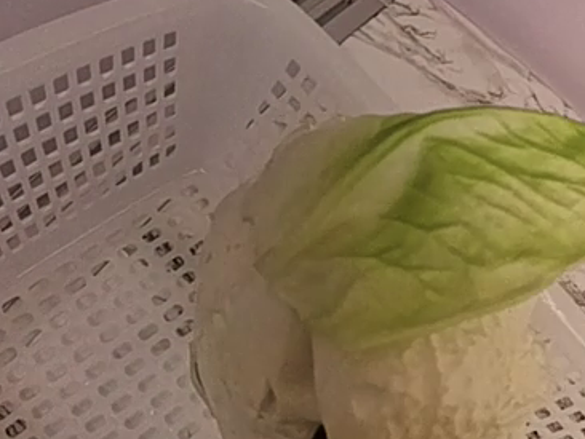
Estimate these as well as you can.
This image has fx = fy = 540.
* **far object the point at x=85, y=168 vs the point at x=528, y=281:** the point at x=85, y=168
* **which farther the point at x=325, y=385 vs the point at x=115, y=412:** the point at x=115, y=412
* **the point at x=392, y=82 distance from viewpoint:** 15 inches
